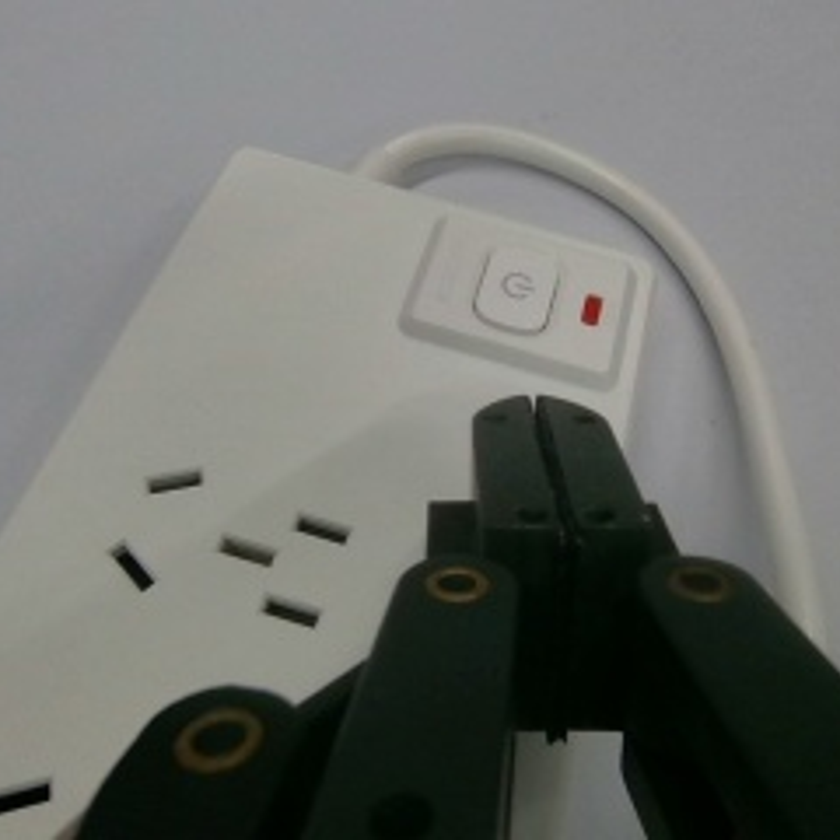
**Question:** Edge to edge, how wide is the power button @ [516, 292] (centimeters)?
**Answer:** 1.3 centimeters, roughly.

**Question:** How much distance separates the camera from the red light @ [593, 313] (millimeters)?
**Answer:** Roughly 135 millimeters from the viewpoint.

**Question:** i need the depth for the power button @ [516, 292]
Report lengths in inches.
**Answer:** It's 5.3 inches away.

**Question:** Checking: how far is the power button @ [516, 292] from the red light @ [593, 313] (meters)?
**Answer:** About 0.014 meters apart.

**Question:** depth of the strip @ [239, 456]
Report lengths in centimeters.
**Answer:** Close to 11.6 centimeters.

